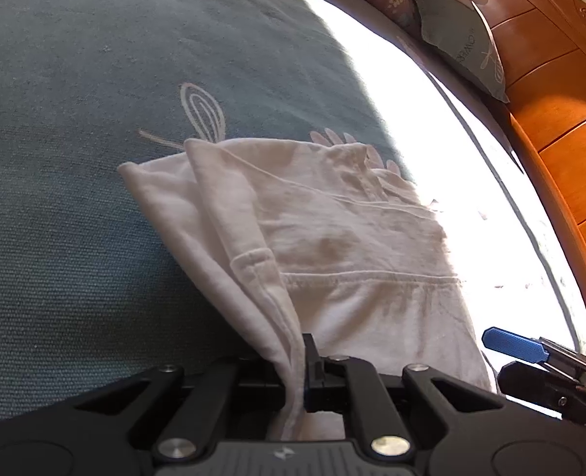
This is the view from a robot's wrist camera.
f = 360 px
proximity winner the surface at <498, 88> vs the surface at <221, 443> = surface at <221, 443>
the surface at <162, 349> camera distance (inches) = 4.8
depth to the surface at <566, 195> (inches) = 32.4
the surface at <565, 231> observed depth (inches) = 31.8
